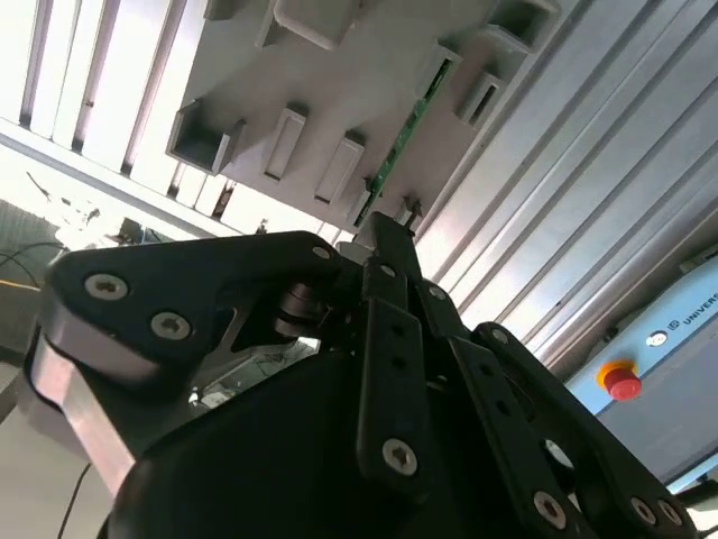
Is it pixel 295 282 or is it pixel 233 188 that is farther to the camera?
pixel 233 188

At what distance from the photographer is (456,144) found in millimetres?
337

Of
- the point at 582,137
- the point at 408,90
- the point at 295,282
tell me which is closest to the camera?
the point at 295,282

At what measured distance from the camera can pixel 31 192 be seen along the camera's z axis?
4.083ft

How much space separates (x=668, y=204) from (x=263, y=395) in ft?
1.33

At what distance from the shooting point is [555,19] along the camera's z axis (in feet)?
0.86

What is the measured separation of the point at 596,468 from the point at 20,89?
0.42 m

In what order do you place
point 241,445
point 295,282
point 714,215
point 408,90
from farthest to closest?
point 714,215, point 408,90, point 295,282, point 241,445

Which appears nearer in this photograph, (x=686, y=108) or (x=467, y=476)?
(x=467, y=476)

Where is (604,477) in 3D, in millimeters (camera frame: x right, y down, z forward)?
(51, 43, 90)

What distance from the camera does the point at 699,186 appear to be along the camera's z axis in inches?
14.01

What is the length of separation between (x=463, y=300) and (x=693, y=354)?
0.21 m

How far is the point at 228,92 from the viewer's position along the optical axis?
0.32m

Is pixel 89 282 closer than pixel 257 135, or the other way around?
pixel 89 282

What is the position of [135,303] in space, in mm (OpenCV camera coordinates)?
(-38, 6, 76)

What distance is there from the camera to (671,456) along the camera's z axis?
0.48 metres

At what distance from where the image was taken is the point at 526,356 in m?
0.12

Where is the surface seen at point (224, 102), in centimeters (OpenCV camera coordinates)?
(-9.7, -11.9, 32.4)

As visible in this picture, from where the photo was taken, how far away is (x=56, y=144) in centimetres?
34.9

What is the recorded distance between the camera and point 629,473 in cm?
9.3

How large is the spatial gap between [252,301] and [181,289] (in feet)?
0.07

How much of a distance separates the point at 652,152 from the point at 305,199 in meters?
0.27

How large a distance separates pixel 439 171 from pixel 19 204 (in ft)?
4.53
